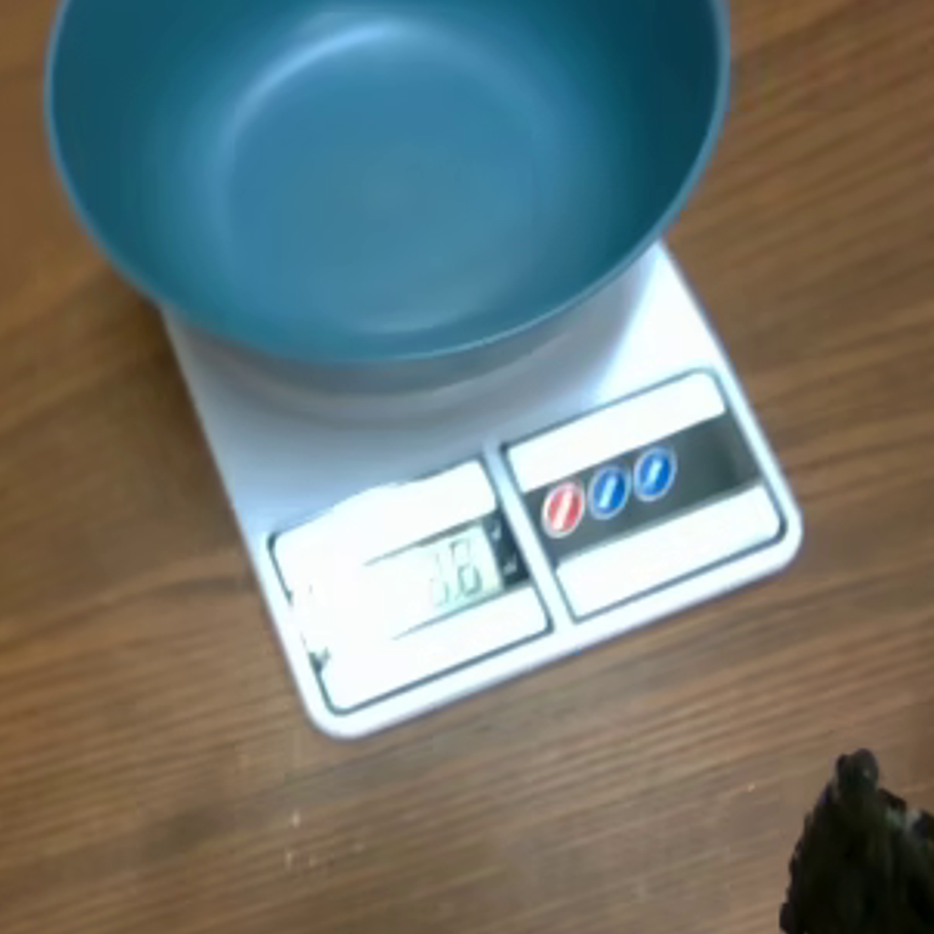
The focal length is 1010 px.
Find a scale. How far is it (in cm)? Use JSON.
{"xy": [502, 514], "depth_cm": 29.1}
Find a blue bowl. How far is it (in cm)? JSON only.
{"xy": [385, 103], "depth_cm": 30.7}
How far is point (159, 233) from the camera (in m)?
0.283
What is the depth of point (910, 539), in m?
0.298
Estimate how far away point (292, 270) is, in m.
0.299
